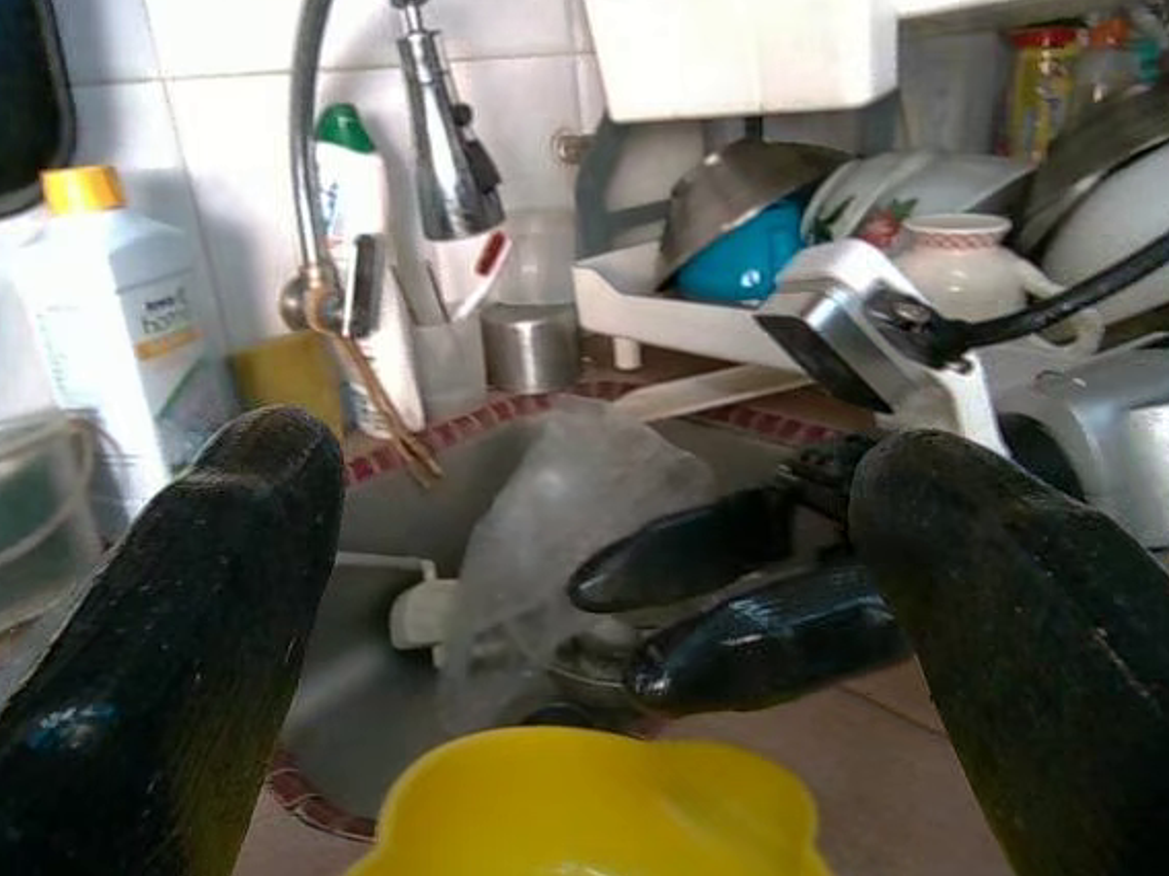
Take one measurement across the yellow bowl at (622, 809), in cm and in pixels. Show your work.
True size ≈ 11.1 cm
Endpoints: (383, 809), (816, 809)
Apparent size = 816 - 383 = 433 px
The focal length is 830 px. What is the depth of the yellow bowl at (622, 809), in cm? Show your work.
Distance = focal length · true size / apparent size = 830 · 11.1 / 433 = 21.3 cm
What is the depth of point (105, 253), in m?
0.449
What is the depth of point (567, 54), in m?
0.773
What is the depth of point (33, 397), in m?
0.526
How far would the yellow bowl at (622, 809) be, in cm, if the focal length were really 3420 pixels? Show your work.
Distance = focal length · true size / apparent size = 3420 · 11.1 / 433 = 87.7 cm
